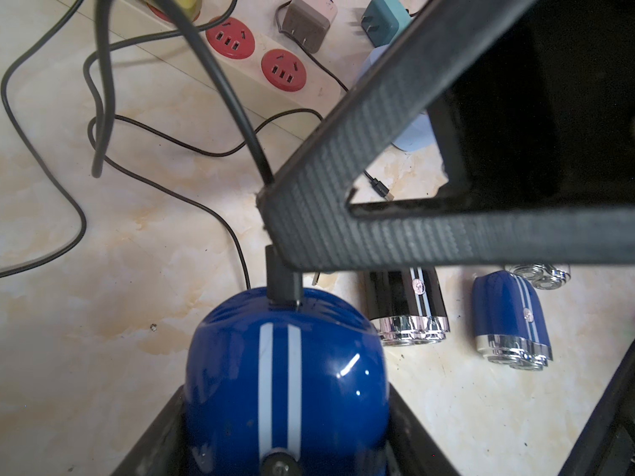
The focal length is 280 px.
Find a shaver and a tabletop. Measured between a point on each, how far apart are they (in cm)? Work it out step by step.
Shaver: pixel (286, 386), depth ≈ 6.4 cm
Tabletop: pixel (2, 351), depth ≈ 13.6 cm
Gap in the image plane ≈ 13.6 cm
Depth gap = 13.6 − 6.4 = 7.2 cm
Total distance = √(gap in the image plane² + depth gap²) = √(13.6² + 7.2²) = 15.4 cm
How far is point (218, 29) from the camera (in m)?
0.210
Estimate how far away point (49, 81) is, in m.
0.186
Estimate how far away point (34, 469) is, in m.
0.127
